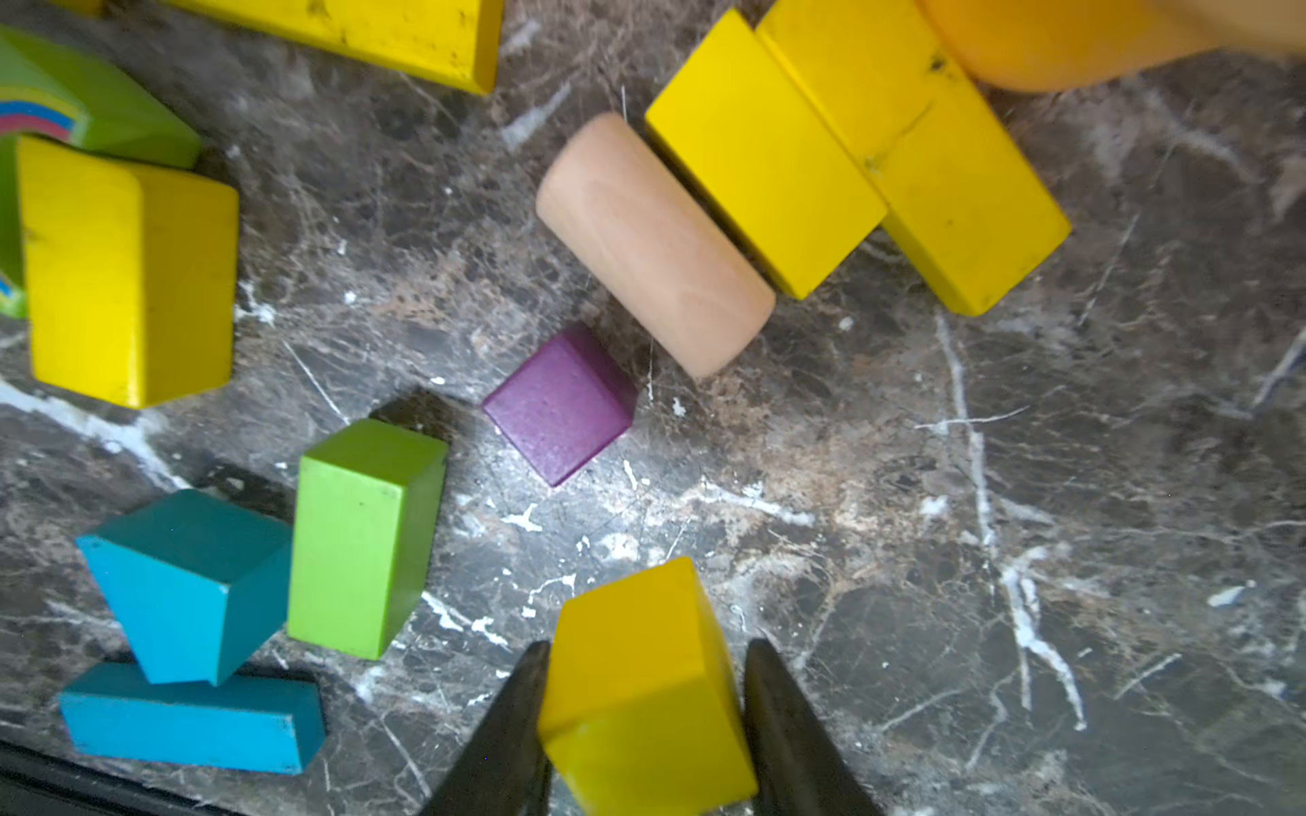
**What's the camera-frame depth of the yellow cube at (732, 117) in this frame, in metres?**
0.113 m

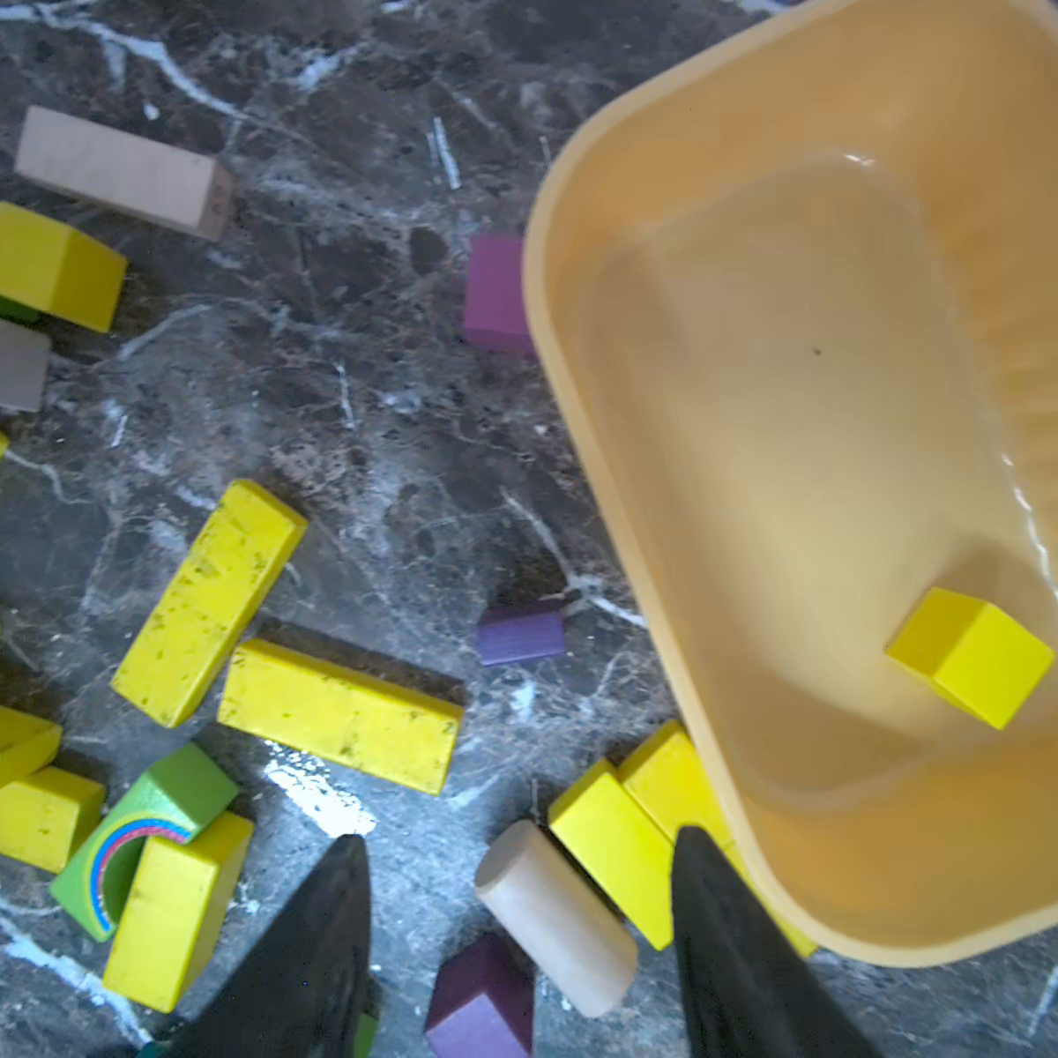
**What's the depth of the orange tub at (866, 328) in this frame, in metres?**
0.220 m

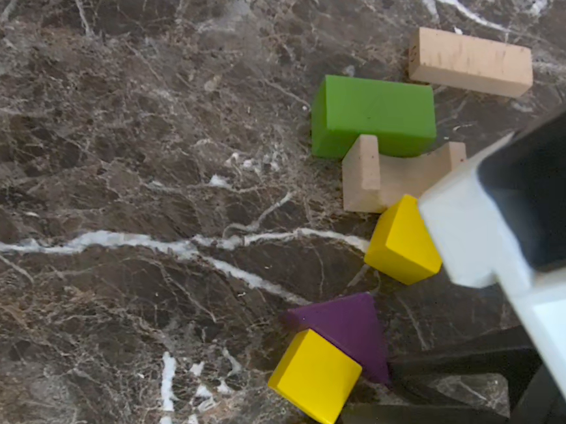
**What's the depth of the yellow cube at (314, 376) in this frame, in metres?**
0.197 m

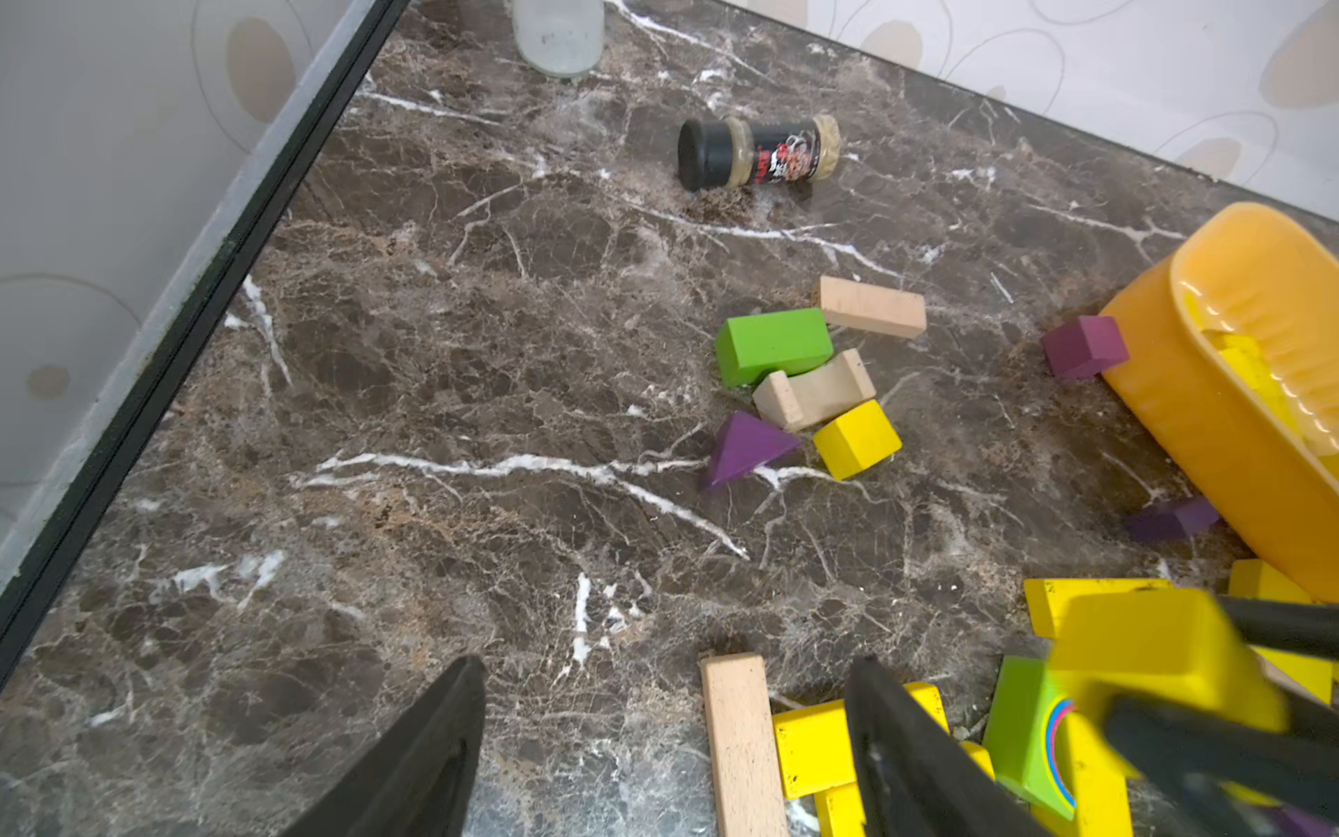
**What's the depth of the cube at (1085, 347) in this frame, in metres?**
0.313 m

